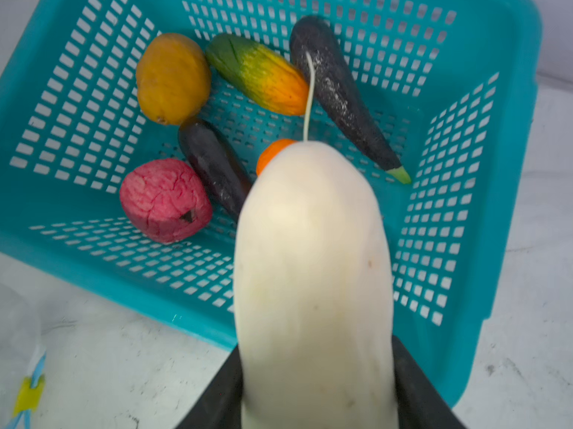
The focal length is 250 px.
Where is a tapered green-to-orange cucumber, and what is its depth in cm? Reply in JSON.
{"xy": [257, 73], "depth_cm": 23.2}
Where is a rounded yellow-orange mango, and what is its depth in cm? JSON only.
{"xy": [172, 77], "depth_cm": 23.1}
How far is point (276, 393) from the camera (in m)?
0.07
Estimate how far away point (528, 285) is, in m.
0.23
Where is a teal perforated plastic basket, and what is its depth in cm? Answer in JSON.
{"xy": [505, 106], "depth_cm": 15.5}
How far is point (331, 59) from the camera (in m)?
0.21
